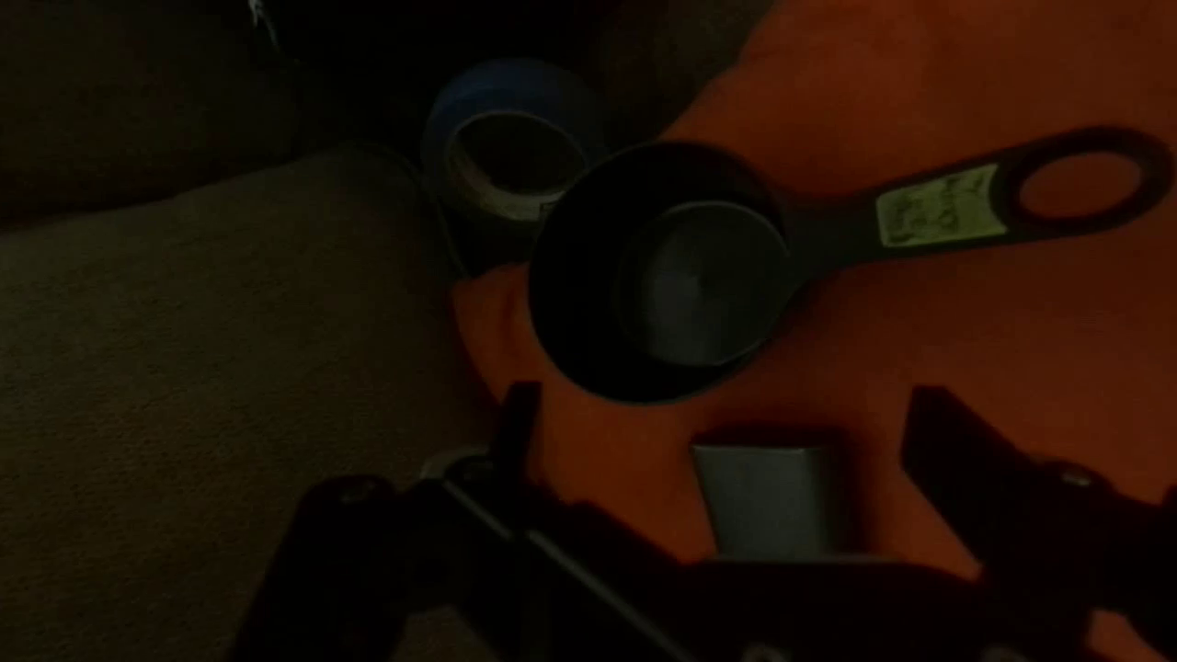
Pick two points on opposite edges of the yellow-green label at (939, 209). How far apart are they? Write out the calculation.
Actual span ≈ 1.5 cm
Edges: (935, 179), (944, 242)
Span in the image = √((944 - 935)² + (242 - 179)²) = 64 px
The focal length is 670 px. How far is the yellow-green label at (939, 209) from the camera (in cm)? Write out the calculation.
Distance from the camera = focal length × actual span / span in the image = 670 × 1.5 / 64 = 15.7 cm
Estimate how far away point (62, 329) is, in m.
0.274
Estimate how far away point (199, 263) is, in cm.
31.6
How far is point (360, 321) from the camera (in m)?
0.337
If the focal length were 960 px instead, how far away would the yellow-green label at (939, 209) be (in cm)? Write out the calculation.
Distance from the camera = focal length × actual span / span in the image = 960 × 1.5 / 64 = 22.5 cm
